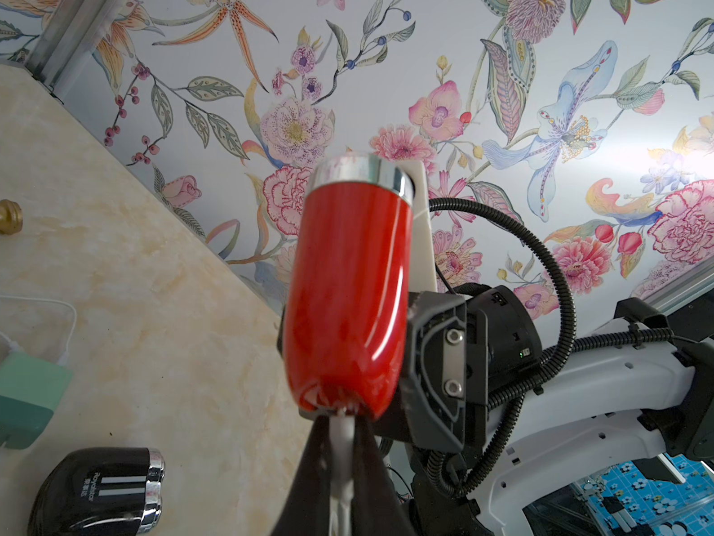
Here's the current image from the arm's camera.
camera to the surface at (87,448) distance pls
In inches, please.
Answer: 8.1 inches.
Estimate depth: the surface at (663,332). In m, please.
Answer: 0.285 metres.
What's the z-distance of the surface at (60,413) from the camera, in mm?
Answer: 224 millimetres.
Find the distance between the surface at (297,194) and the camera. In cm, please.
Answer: 55.7 centimetres.
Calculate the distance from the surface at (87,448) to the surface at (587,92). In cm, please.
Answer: 75.3 centimetres.
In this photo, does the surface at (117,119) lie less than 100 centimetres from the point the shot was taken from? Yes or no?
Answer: Yes.
